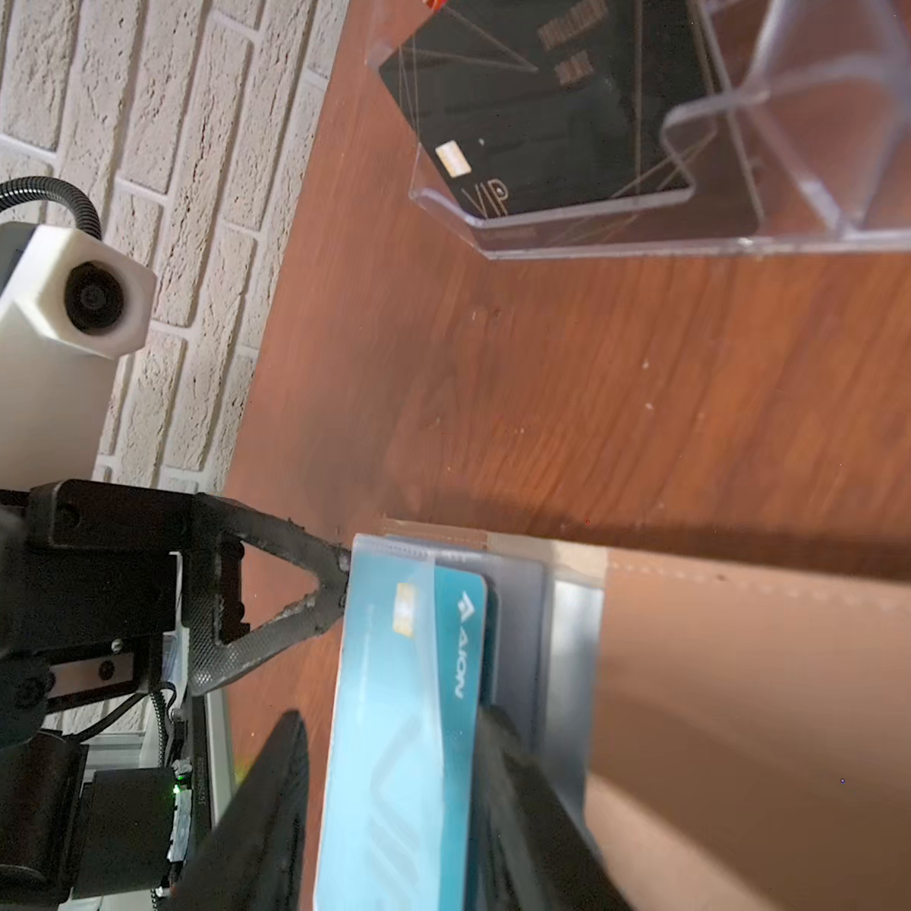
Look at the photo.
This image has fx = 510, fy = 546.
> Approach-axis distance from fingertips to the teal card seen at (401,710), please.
1.5 centimetres
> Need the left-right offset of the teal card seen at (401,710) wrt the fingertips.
right 0.4 centimetres
